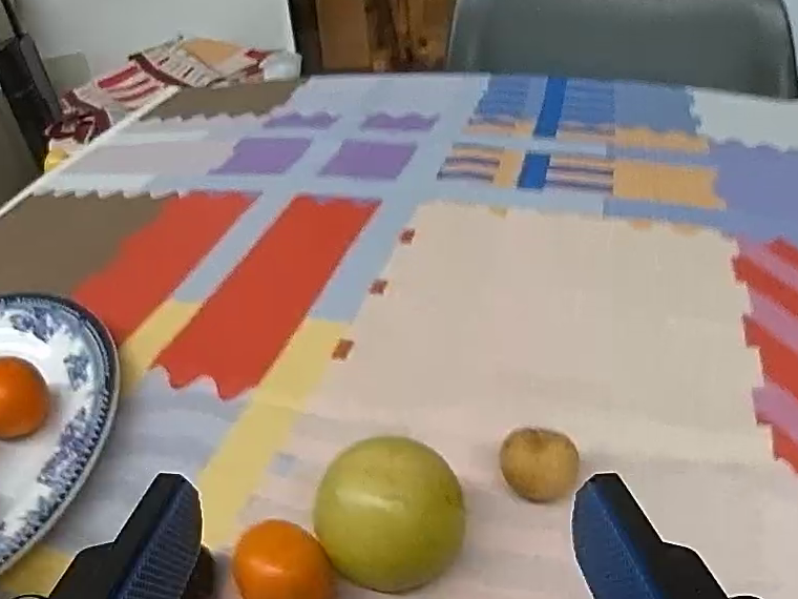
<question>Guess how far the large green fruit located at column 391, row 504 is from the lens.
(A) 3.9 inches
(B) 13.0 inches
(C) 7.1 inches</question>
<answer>C</answer>
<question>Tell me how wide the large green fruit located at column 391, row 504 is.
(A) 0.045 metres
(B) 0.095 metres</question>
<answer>A</answer>
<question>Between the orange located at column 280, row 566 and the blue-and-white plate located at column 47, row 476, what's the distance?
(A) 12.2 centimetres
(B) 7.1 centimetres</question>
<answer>A</answer>
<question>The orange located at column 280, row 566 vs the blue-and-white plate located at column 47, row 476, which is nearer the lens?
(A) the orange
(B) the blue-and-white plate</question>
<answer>A</answer>
